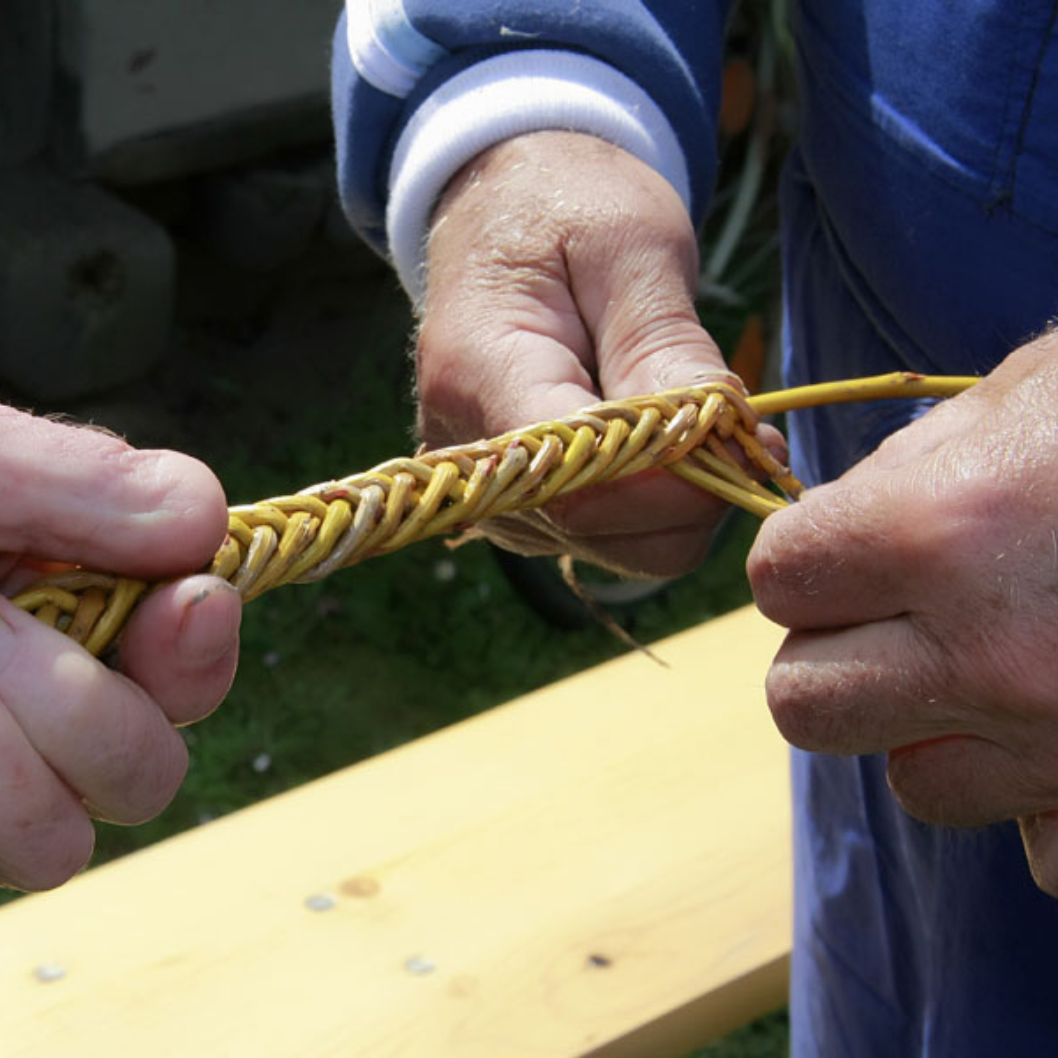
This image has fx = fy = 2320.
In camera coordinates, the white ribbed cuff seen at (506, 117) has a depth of 648 mm.
